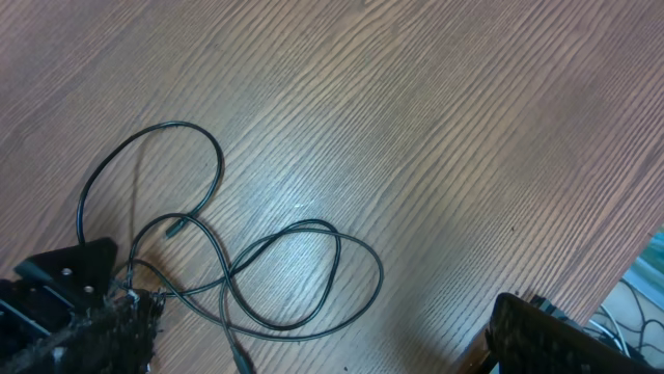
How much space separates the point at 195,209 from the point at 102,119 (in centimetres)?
16.4

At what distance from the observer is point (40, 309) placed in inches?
9.22

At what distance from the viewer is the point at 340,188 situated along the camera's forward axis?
38.6 centimetres

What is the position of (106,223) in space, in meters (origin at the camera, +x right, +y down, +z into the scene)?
(-0.261, 0.045, 0.391)

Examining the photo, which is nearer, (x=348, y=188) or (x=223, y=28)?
(x=348, y=188)

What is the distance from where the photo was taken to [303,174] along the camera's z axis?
0.389 metres

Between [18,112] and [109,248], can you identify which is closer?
[109,248]

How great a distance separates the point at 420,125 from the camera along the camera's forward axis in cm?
39.1

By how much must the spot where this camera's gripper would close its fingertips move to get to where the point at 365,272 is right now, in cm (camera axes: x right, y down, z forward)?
(4.1, 6.2, 27.9)

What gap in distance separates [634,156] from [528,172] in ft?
0.396

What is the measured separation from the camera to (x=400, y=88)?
39.7 cm

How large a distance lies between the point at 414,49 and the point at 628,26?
0.828 ft

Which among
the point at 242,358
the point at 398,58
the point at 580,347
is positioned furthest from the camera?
the point at 398,58

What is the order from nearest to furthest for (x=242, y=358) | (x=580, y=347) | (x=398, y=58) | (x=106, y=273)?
1. (x=580, y=347)
2. (x=106, y=273)
3. (x=242, y=358)
4. (x=398, y=58)

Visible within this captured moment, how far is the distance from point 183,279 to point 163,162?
0.139 metres

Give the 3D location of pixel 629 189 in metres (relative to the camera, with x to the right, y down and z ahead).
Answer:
(0.336, 0.005, 0.374)

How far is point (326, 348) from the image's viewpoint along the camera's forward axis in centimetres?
36.6

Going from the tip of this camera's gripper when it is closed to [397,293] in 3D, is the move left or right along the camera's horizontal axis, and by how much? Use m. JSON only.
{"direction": "right", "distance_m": 0.076}

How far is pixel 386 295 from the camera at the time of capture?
37.0 centimetres

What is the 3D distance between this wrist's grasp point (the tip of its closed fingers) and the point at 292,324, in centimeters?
30.3

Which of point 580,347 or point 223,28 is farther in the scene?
point 223,28

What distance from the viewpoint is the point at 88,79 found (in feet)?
1.356

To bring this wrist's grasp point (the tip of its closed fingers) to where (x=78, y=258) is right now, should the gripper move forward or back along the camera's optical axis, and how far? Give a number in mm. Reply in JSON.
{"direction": "forward", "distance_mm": 182}

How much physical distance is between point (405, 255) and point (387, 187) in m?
0.078

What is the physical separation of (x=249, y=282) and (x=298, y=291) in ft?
0.183

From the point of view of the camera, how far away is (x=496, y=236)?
0.373 meters

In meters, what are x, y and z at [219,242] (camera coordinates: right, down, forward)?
(-0.125, 0.065, 0.384)
